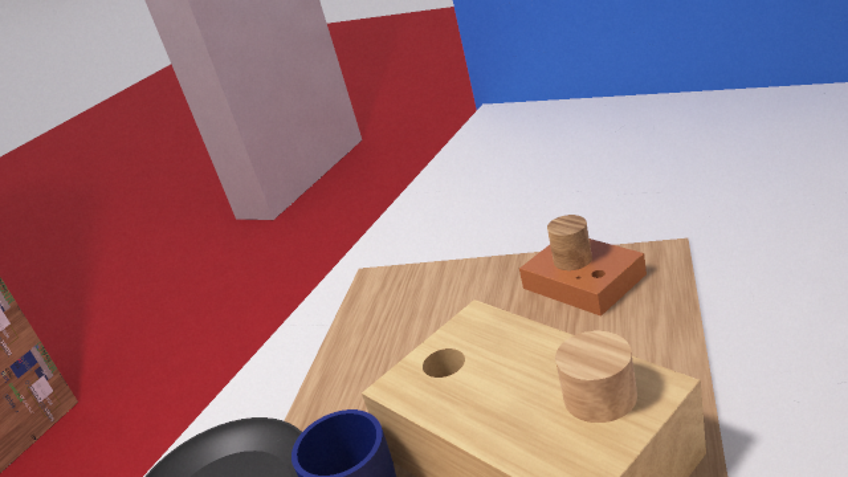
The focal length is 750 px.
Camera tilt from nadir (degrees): 61
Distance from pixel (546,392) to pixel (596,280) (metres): 0.19
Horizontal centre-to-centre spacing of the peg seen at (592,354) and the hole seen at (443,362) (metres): 0.12
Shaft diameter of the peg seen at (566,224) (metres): 0.03
